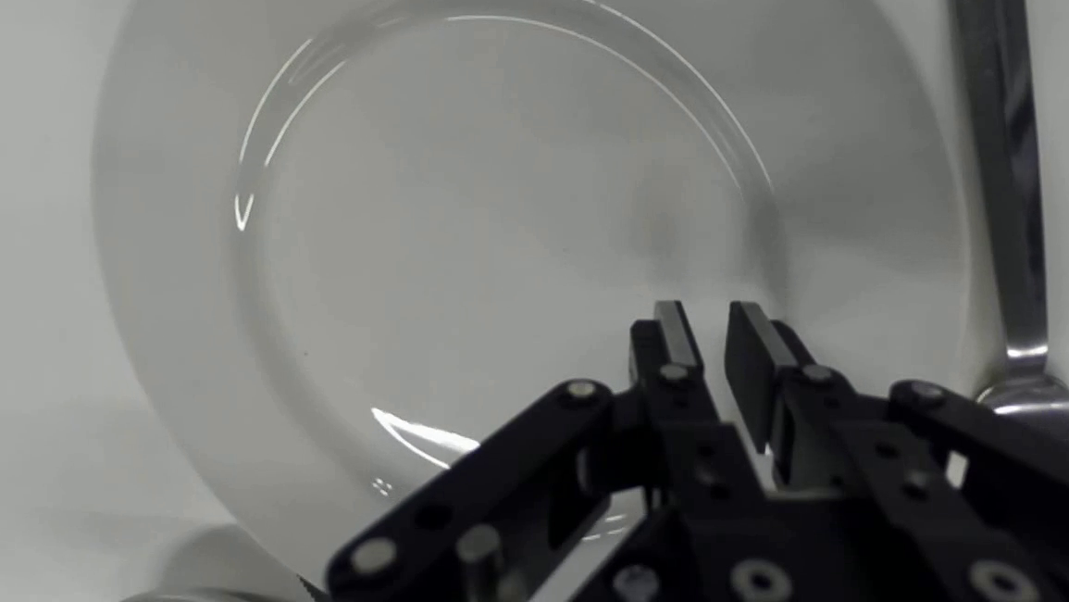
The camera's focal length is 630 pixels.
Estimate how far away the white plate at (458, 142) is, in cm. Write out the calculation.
Physical size ≈ 25.8 cm
Opposite edges: (111, 300), (910, 65)
Size in the image = √((910 - 111)² + (300 - 65)²) = 833 px
Depth = focal length · physical size / size in the image = 630 · 25.8 / 833 = 19.5 cm
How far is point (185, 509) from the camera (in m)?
0.274
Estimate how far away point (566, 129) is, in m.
0.185
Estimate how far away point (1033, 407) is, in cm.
17.9
